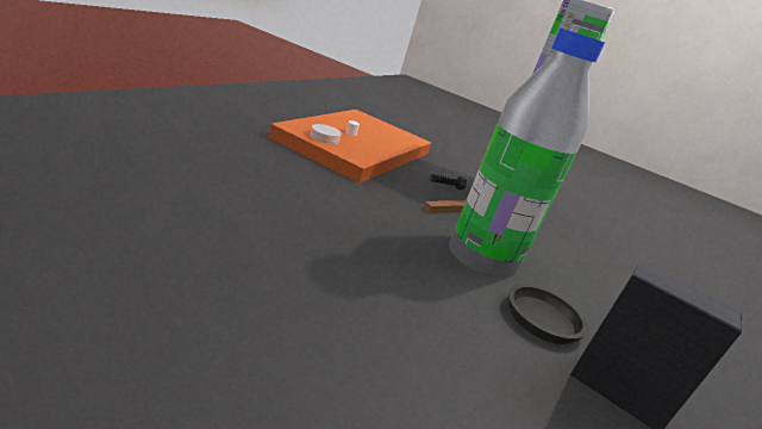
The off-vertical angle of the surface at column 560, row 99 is 25°.
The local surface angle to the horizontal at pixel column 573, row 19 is 90°.
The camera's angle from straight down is 64°.
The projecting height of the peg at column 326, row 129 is 0.9 centimeters.
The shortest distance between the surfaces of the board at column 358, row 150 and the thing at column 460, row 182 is 3.8 centimeters.
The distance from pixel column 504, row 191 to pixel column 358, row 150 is 18.5 centimeters.
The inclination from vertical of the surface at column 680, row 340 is 0°.
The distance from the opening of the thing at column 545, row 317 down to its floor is 0.7 centimeters.
